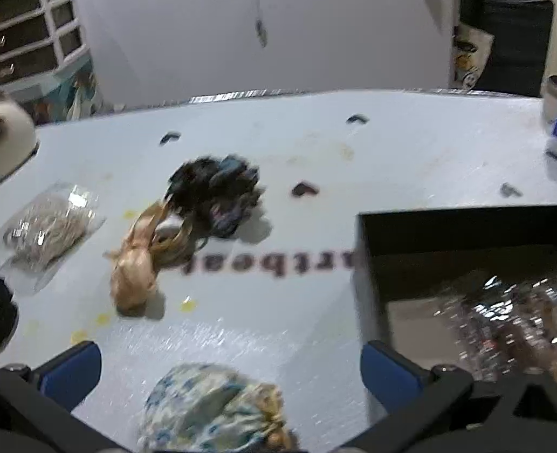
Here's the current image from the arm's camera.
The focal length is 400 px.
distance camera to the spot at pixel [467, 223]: 28.9 cm.
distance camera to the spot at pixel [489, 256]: 30.5 cm.
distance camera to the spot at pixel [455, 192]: 40.4 cm.
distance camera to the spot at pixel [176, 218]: 35.5 cm.
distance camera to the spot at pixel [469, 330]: 27.3 cm.
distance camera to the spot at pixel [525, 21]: 102.9 cm.
